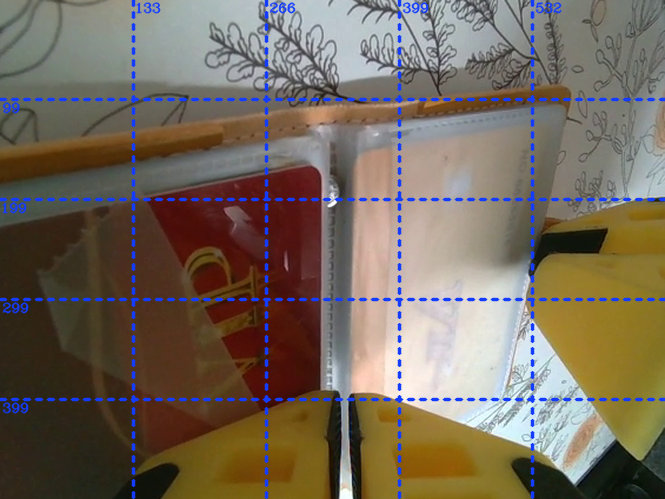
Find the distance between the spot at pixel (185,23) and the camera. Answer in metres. 0.065 meters
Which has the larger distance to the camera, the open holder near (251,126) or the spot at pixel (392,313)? the spot at pixel (392,313)
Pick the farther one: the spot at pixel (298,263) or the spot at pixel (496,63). the spot at pixel (496,63)
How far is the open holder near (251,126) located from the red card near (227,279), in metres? 0.024 meters
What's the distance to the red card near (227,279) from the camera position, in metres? 0.068 meters
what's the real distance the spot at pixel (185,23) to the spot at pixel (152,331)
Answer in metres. 0.044 meters
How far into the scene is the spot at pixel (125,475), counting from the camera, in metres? 0.068 meters
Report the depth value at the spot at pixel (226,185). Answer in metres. 0.063 meters
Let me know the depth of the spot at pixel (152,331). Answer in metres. 0.063 meters
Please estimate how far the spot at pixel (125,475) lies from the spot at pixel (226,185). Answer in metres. 0.046 meters
